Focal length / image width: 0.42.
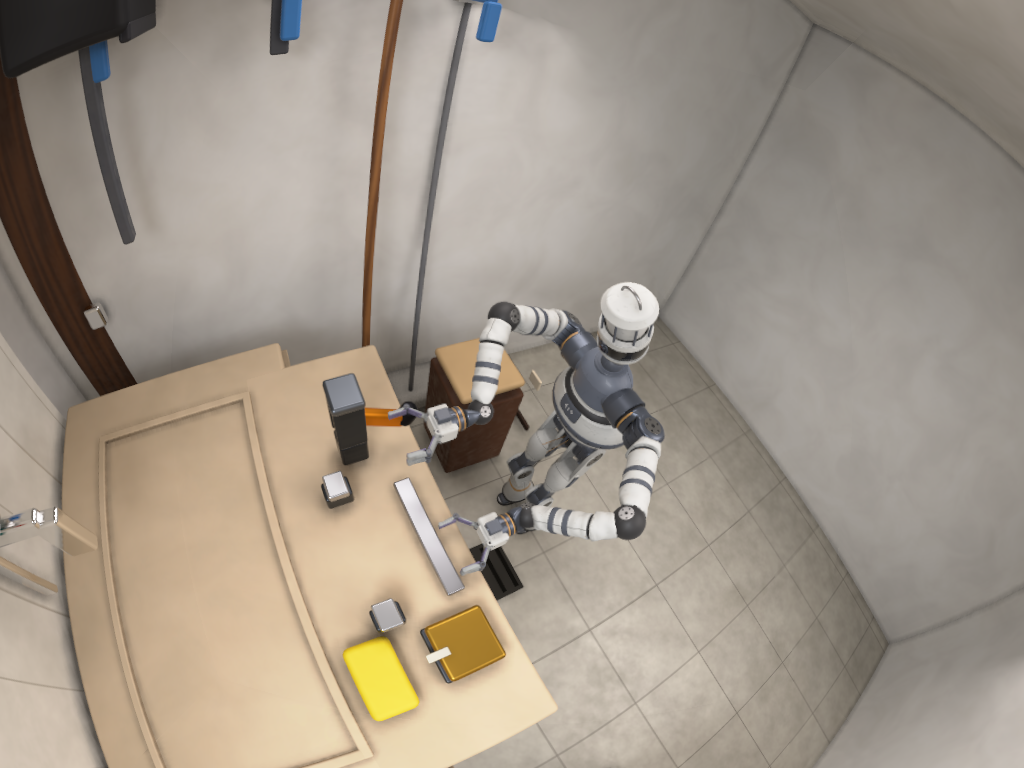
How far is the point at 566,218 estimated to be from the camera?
2.048m

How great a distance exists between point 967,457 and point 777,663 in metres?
1.617

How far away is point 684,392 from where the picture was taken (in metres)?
2.938

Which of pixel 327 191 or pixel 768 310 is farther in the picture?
pixel 768 310

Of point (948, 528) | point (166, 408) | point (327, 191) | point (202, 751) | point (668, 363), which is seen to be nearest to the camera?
point (202, 751)

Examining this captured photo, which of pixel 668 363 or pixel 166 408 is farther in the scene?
pixel 668 363

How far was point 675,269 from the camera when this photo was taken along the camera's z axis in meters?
2.974

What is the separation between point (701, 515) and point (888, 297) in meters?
1.709

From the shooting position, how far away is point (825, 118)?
1.721 meters

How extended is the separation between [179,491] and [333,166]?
1.143 metres

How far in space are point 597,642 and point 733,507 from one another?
1260mm

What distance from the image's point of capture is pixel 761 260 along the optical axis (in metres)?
2.464

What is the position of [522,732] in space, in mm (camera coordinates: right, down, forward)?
(45, 1499, 1448)

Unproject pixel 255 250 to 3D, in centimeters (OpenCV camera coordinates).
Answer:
(-94.2, -49.0, 135.1)

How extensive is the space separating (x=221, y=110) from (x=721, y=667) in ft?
10.328

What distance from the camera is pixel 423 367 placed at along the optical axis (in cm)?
237.6

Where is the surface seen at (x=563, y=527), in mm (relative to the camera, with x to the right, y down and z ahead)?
(128, 357, 1034)

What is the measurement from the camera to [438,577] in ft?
3.264

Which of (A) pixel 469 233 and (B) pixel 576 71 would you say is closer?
(B) pixel 576 71

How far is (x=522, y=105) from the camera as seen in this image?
1424mm

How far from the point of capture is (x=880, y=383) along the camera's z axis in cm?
192.2

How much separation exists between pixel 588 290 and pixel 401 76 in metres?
1.784

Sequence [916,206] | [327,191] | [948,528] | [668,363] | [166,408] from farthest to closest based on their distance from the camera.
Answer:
[668,363] → [948,528] → [916,206] → [327,191] → [166,408]
